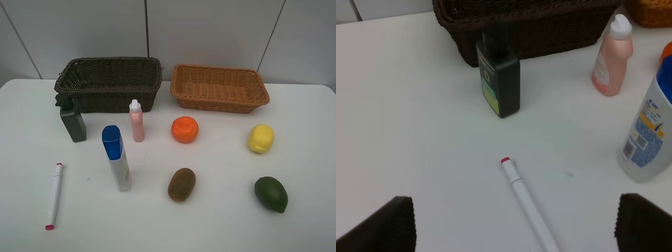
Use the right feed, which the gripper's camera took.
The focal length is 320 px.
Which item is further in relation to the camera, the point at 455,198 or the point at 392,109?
the point at 392,109

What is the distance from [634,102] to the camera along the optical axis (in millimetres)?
493

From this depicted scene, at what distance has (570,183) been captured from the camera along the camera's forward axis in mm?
414

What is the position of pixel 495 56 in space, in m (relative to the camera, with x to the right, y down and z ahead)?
(-0.015, -0.090, 0.401)

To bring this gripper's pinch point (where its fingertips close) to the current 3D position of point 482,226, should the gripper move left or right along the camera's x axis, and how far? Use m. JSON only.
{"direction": "left", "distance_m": 0.033}

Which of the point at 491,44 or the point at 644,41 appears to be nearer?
the point at 491,44

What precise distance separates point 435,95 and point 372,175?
0.513 ft

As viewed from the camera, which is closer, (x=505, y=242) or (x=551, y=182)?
(x=505, y=242)

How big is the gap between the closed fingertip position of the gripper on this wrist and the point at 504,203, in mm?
284

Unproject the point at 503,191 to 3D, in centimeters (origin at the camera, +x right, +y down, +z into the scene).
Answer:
(-0.4, 8.1, 41.0)

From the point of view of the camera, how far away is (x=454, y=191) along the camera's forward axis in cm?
41.1

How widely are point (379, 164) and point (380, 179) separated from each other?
0.081 feet

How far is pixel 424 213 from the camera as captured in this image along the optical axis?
39.6cm

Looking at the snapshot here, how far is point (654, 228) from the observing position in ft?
0.312

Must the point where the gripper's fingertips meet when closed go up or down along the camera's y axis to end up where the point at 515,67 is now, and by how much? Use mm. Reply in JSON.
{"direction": "up", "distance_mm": 108}

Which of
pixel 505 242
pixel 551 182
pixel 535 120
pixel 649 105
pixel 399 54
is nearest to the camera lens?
pixel 649 105

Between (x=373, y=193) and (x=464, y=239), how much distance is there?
13.5 centimetres

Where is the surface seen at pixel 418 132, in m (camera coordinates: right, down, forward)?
(-0.130, 0.006, 0.468)

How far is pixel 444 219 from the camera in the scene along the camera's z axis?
0.390m

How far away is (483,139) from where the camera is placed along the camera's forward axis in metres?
0.458

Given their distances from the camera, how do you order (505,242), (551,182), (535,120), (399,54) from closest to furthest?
(505,242), (551,182), (535,120), (399,54)

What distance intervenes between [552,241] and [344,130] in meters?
0.335

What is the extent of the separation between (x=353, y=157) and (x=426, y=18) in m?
0.318

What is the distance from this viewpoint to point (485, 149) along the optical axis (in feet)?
1.470

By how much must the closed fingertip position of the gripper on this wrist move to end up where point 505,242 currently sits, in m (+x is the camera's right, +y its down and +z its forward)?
(-0.005, 0.103, 0.248)

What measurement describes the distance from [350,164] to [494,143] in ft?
0.650

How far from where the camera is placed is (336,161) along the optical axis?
17.40 inches
